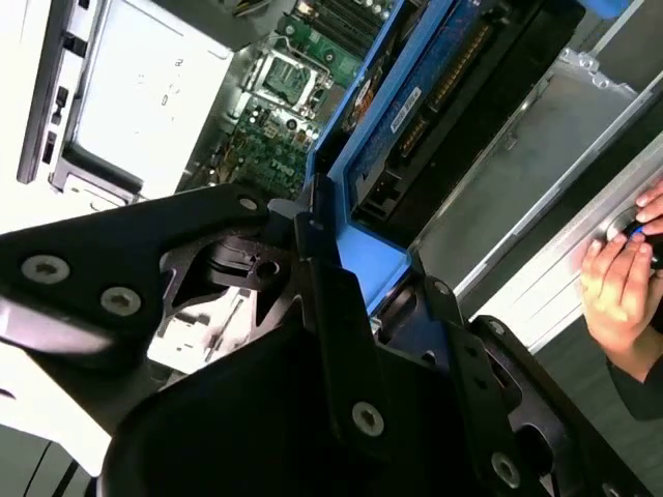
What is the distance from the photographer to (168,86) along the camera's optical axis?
27.0 cm

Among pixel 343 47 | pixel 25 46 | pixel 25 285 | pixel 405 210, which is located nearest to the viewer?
pixel 25 285

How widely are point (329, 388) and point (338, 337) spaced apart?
1.3 cm

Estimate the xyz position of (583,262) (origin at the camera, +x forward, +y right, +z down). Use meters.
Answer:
(0.507, 0.317, 0.020)

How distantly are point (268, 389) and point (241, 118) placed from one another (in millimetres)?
386

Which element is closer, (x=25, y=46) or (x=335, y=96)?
(x=25, y=46)

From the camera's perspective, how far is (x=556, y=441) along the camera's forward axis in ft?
0.314

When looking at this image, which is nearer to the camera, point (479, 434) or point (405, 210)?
point (479, 434)

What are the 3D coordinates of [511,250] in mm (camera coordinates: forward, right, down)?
(313, 139, 3)

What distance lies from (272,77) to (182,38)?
147mm

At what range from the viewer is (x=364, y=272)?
5.47 inches

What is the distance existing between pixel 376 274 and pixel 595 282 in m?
0.465

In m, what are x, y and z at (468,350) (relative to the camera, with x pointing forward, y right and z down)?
(0.096, 0.033, 0.025)

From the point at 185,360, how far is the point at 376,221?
0.583 m

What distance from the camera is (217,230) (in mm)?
95

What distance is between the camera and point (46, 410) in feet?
0.219

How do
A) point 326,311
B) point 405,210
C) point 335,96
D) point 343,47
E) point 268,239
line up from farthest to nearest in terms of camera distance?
point 335,96, point 343,47, point 405,210, point 268,239, point 326,311

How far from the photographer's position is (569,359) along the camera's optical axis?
1453mm

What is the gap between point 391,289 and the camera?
0.454ft

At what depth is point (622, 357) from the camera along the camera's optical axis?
56.4 centimetres

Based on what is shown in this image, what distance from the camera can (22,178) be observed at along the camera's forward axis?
0.958 ft

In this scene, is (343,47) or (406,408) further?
(343,47)

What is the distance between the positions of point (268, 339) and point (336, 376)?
0.017m
